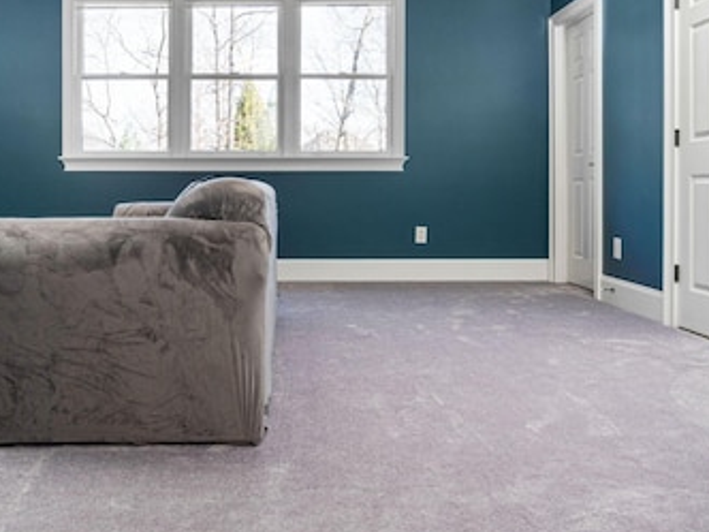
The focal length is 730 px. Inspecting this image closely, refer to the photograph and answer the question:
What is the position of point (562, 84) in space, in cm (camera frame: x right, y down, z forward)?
(157, -138, 544)

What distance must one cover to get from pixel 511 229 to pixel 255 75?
7.64 feet

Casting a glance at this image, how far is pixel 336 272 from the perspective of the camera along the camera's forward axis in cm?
566

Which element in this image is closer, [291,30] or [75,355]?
[75,355]

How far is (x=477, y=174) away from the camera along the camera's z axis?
566cm

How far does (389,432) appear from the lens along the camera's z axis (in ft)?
7.19

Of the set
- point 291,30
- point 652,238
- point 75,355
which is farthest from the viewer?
point 291,30

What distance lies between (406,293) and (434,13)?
221 cm

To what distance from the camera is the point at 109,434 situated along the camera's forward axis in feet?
6.59

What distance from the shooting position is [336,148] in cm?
566

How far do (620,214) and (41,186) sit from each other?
420cm

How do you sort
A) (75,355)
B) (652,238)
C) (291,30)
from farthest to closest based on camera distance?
1. (291,30)
2. (652,238)
3. (75,355)

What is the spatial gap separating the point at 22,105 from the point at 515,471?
4948 millimetres

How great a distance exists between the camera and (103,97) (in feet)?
18.1

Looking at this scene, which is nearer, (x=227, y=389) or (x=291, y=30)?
(x=227, y=389)

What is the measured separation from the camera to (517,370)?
9.71 feet

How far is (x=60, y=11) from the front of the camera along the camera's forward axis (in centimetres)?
538

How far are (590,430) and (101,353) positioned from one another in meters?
1.43

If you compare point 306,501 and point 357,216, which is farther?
point 357,216

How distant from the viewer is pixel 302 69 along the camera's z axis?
18.2 feet

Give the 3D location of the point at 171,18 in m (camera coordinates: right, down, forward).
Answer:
(-1.42, -1.93, 5.44)

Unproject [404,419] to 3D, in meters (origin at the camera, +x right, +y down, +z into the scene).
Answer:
(0.15, 0.47, 2.32)

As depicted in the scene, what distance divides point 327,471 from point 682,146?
9.32 ft
